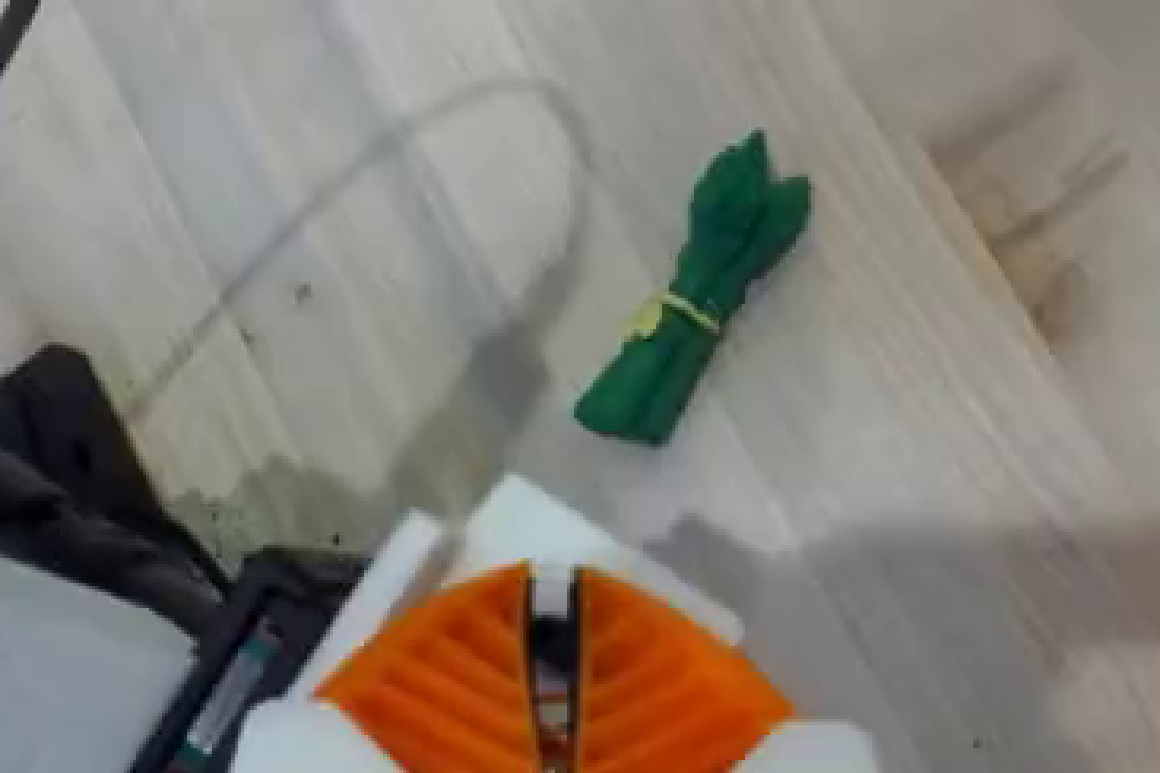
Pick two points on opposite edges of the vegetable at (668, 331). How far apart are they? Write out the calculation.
True span: about 9.4 cm
Endpoints: (602, 435), (773, 168)
Span in the image = sqrt((773 - 602)^2 + (435 - 168)^2) = 317 px
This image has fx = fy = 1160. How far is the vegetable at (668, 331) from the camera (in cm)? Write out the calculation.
Depth = focal length * true span / span in the image = 1160 * 9.4 / 317 = 34.4 cm
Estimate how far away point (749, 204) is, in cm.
34.4
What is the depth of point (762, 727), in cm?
16.5
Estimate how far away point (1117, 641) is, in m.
0.340
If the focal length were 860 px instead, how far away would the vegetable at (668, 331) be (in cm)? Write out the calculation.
Depth = focal length * true span / span in the image = 860 * 9.4 / 317 = 25.5 cm
